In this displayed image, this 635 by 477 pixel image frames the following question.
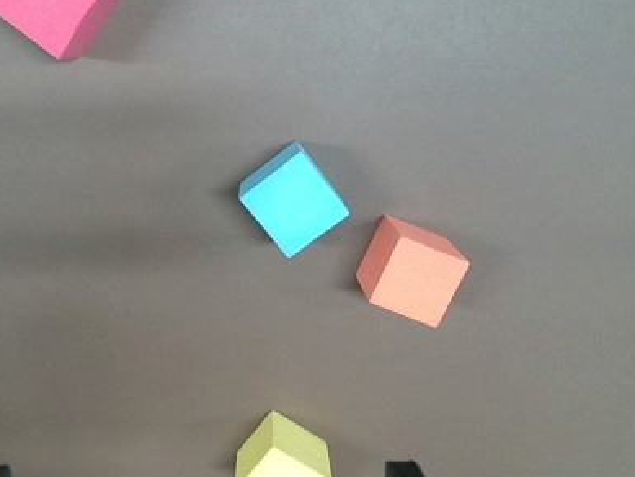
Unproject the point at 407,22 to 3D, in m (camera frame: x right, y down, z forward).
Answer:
(0.068, -0.167, 0.498)

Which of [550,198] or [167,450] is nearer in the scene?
[550,198]

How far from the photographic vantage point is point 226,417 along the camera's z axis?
0.59 m

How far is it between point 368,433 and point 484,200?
241 mm

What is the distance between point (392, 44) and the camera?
1.646 feet

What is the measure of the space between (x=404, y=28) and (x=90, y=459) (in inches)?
18.94

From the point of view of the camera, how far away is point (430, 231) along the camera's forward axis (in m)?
0.55

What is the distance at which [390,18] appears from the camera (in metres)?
0.50

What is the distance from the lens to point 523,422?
2.008ft

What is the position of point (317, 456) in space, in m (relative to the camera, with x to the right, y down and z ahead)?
(-0.001, 0.196, 0.569)

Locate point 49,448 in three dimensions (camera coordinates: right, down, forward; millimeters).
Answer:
(-258, 203, 581)

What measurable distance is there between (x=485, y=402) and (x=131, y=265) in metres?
0.35

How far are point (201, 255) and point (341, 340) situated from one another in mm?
147

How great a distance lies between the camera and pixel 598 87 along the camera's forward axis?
1.725 ft

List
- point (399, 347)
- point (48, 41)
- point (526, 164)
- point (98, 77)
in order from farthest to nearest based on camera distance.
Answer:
1. point (399, 347)
2. point (526, 164)
3. point (98, 77)
4. point (48, 41)

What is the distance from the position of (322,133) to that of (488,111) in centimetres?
13.3

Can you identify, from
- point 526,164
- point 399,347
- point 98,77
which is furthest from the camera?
point 399,347

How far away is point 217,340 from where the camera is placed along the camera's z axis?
0.56 metres

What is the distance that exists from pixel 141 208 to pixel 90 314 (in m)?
0.11

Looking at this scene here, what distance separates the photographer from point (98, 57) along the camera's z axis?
484 millimetres

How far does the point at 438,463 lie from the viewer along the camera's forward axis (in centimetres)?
61.8

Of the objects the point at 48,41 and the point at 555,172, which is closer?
the point at 48,41

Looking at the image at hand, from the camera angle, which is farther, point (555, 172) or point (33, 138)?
point (555, 172)
